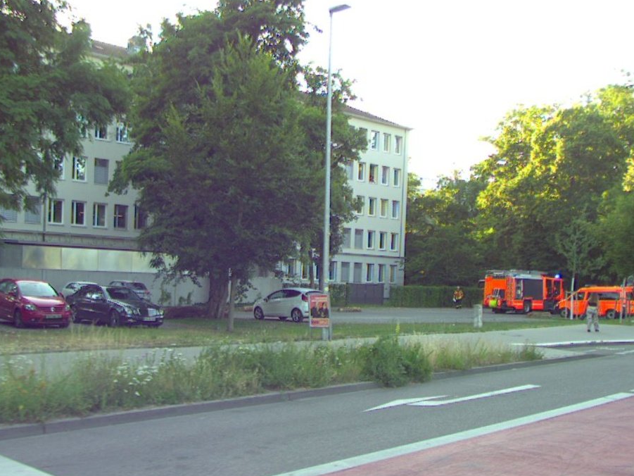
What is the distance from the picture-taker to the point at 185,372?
9852 millimetres

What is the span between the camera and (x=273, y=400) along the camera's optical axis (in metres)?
10.3

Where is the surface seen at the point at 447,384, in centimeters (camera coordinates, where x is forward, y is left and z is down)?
(1241, -216, 243)

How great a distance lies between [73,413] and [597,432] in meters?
5.94

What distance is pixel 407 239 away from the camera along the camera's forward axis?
7625 centimetres

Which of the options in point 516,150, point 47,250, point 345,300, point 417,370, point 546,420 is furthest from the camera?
point 516,150

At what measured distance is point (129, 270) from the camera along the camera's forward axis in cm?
4181

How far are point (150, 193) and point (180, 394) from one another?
18.1 metres

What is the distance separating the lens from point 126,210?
52.6m

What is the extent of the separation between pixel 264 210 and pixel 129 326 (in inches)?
214

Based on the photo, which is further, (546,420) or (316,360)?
(316,360)

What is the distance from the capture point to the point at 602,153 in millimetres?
69449

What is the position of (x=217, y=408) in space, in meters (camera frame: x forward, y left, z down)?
(9.25, 1.34, 2.22)

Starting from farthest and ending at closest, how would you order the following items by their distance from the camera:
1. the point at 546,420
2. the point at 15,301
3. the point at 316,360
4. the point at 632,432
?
the point at 15,301, the point at 316,360, the point at 546,420, the point at 632,432

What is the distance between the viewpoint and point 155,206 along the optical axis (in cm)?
2565

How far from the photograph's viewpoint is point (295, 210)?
21.0 m

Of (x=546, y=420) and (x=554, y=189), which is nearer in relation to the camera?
(x=546, y=420)

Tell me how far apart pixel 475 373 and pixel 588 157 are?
57.3 meters

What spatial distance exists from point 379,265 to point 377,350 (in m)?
60.1

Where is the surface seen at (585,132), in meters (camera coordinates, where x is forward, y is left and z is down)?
(66.94, -22.41, -8.49)

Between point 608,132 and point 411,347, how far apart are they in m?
58.7

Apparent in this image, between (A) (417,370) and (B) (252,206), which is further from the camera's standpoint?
(B) (252,206)

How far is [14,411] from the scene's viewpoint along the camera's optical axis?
24.5ft
